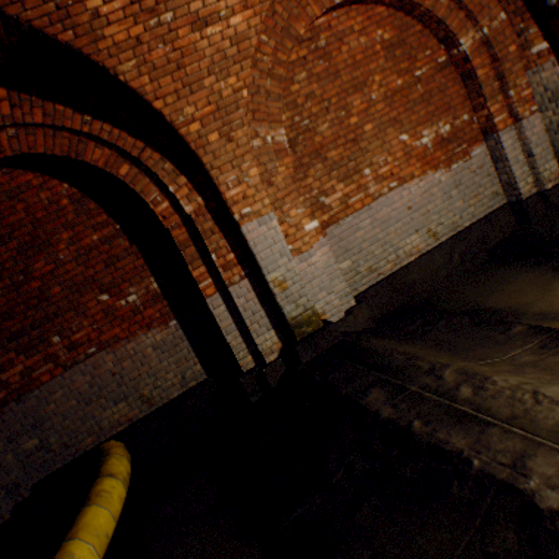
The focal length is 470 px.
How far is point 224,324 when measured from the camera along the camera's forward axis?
19.4ft

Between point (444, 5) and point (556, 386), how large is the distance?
548 centimetres

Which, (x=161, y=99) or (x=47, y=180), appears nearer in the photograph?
(x=161, y=99)

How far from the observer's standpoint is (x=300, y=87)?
6458 millimetres

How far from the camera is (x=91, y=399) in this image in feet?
19.2

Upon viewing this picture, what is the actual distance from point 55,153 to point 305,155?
3239 mm

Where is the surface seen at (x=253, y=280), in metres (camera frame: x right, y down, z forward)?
(-0.35, 0.01, 5.88)

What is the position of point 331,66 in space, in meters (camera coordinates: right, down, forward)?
(0.67, -2.91, 6.62)

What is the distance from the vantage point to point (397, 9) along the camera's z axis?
6.93m

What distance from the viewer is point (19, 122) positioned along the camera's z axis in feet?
15.5

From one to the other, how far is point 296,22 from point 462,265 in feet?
13.9

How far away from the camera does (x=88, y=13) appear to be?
12.3 ft

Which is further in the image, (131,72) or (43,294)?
(43,294)

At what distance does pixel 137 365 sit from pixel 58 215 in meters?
2.19

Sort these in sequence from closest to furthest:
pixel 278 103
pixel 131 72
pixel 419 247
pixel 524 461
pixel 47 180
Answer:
pixel 524 461 → pixel 131 72 → pixel 47 180 → pixel 278 103 → pixel 419 247

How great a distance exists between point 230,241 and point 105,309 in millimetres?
1856

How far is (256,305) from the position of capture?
19.4 feet

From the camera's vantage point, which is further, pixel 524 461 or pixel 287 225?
pixel 287 225

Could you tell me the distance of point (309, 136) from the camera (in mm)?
6545

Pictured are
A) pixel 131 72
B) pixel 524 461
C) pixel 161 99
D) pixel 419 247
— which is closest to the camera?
pixel 524 461

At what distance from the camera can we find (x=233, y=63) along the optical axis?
496 centimetres

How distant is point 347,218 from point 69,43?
422 cm

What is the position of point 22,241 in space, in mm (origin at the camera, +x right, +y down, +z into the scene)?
(-3168, -463, 5419)
